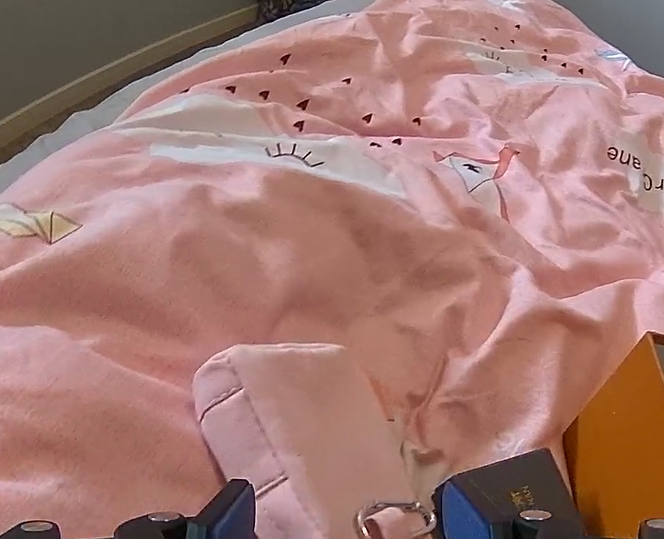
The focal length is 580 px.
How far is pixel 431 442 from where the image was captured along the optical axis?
349 millimetres

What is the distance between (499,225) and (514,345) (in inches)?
5.38

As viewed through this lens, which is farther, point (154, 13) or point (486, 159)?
point (154, 13)

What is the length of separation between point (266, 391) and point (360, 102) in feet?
1.52

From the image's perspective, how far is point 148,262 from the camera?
0.28m

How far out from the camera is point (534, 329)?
1.303ft

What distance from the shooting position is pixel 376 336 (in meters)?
0.38

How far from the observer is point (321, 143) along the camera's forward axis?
479 mm

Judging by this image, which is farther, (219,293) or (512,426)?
(512,426)

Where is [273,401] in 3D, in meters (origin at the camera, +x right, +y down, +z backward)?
(-0.024, 0.053, -0.233)

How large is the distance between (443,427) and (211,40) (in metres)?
2.07

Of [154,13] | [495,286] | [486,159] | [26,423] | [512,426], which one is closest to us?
[26,423]

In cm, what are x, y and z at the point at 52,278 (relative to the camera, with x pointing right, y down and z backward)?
(-13.1, 0.1, -25.3)

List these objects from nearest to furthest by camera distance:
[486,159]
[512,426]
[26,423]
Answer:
[26,423], [512,426], [486,159]

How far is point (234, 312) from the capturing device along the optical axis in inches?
11.82

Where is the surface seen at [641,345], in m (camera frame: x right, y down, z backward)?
(0.190, 0.042, -0.321)

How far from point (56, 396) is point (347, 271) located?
22.2cm

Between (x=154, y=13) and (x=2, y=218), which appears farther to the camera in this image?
(x=154, y=13)

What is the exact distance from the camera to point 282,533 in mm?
203

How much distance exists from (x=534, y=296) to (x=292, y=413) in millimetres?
244

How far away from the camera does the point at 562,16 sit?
1.18 metres

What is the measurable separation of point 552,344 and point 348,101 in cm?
35.9

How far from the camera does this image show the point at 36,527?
8.7 cm
